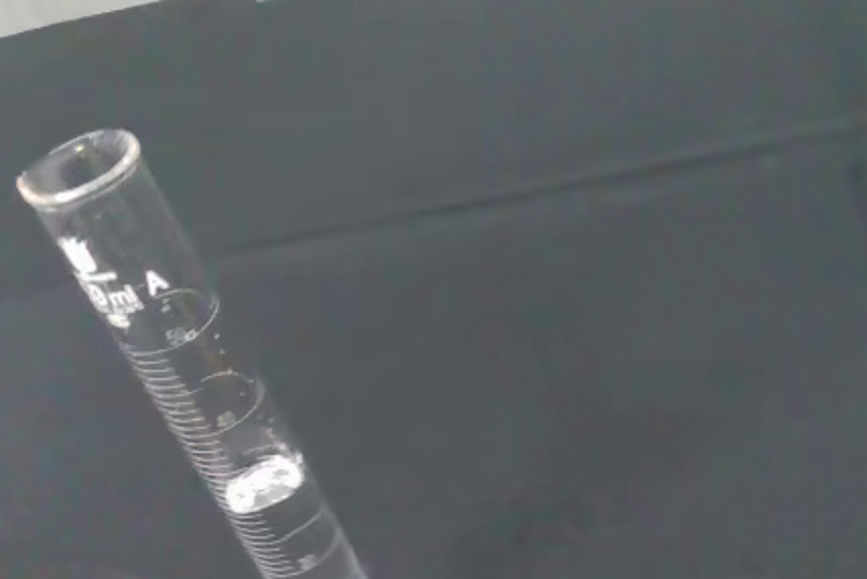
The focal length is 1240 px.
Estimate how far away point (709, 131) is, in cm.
58.1
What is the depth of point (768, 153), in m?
0.555
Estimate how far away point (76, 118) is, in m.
0.776
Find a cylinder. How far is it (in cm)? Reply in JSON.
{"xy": [92, 191], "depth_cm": 26.4}
